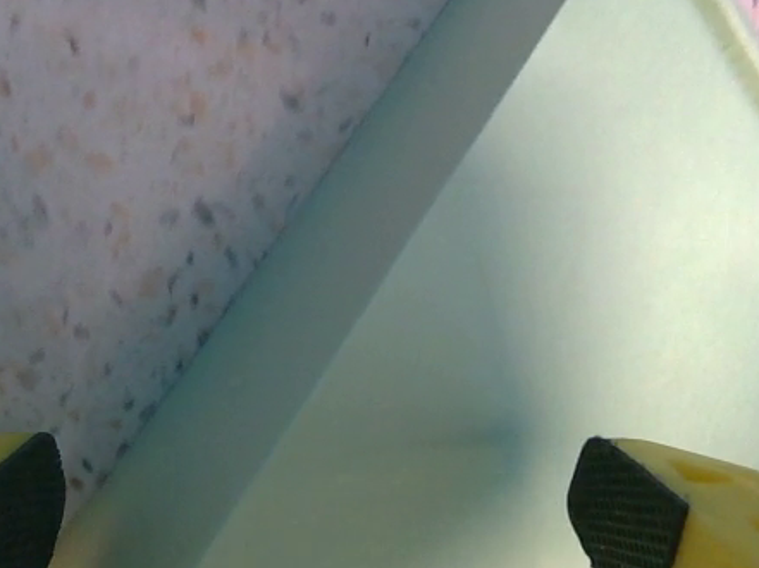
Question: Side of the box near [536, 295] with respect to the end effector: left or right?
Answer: Right

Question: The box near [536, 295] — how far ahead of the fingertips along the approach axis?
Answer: About 19 mm

